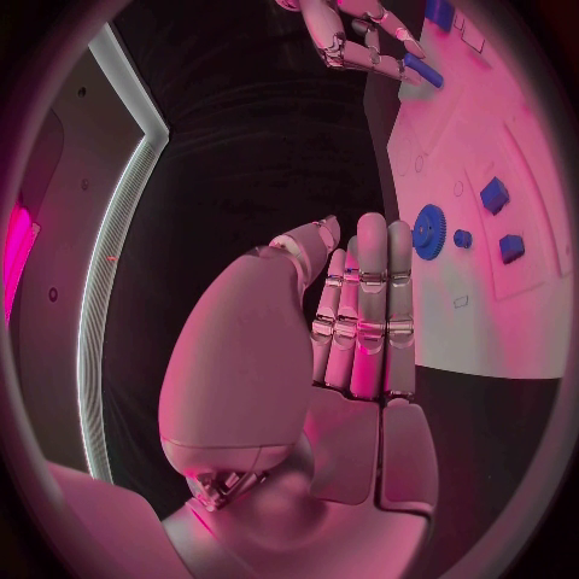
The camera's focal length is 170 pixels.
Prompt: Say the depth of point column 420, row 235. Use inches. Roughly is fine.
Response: Approximately 7 inches

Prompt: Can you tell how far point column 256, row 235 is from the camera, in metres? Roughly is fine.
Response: Approximately 0.68 metres

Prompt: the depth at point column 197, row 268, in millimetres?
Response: Approximately 699 millimetres

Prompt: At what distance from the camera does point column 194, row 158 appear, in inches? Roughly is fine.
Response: Approximately 32 inches

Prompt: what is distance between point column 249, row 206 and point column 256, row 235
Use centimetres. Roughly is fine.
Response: Approximately 13 centimetres

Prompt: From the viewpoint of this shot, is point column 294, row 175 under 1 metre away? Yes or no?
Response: Yes

